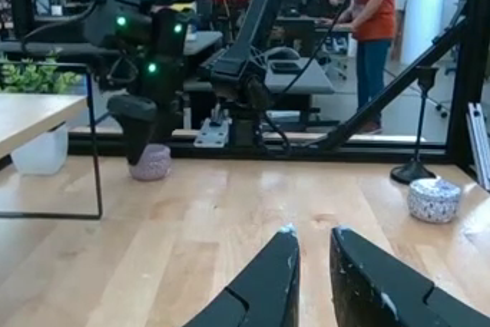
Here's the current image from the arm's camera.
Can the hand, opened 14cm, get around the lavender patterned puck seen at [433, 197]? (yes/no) Yes.
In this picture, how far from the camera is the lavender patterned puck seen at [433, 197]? 22.1in.
